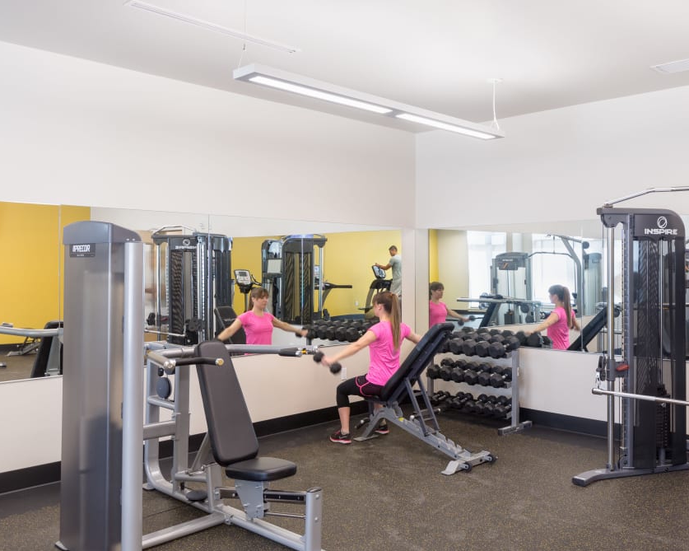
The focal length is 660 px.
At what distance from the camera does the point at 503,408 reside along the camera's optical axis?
517 cm

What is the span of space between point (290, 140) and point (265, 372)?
1.80 m

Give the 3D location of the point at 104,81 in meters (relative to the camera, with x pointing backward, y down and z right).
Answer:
(-4.15, -1.20, -1.49)

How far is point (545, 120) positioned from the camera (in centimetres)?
534

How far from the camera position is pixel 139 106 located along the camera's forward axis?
430cm

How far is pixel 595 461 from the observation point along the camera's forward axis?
4.30m

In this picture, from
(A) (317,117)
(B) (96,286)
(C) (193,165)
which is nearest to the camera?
(B) (96,286)

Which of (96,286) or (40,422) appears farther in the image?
(40,422)

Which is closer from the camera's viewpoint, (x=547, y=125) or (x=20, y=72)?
(x=20, y=72)

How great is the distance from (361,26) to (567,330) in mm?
2942

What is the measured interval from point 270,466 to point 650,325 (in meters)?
2.44

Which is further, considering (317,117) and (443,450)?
(317,117)

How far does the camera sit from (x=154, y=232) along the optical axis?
431 cm

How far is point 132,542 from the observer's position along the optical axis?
2.61 m

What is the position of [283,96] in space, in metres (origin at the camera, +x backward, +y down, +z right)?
(-4.90, -1.31, -0.45)

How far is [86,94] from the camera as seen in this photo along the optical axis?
4.06 m

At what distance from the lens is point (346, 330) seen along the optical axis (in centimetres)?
550

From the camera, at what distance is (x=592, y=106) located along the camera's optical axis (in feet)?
16.6

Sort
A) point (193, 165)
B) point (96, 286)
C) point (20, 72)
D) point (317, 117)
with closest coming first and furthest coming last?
point (96, 286) → point (20, 72) → point (193, 165) → point (317, 117)

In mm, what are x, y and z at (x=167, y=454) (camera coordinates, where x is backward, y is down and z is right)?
(-4427, 1199, -1188)

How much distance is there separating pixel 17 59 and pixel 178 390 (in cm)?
211

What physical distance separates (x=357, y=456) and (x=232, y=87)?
2.68 metres

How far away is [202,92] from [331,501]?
2.86 m
